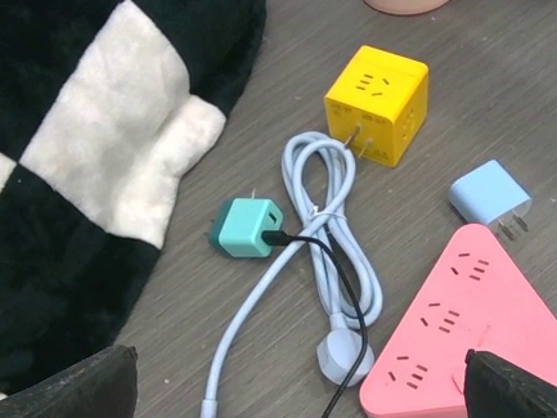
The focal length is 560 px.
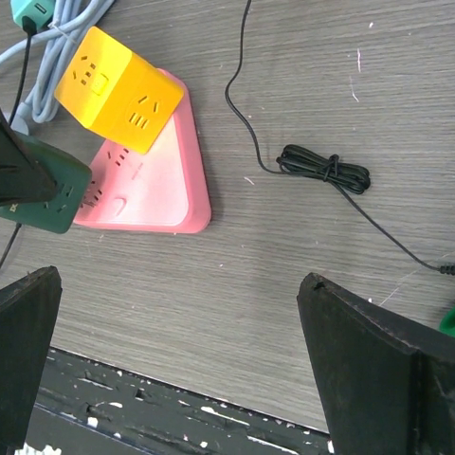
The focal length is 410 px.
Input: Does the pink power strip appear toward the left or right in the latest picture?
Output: left
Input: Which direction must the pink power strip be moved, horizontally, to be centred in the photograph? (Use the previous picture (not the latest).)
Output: left
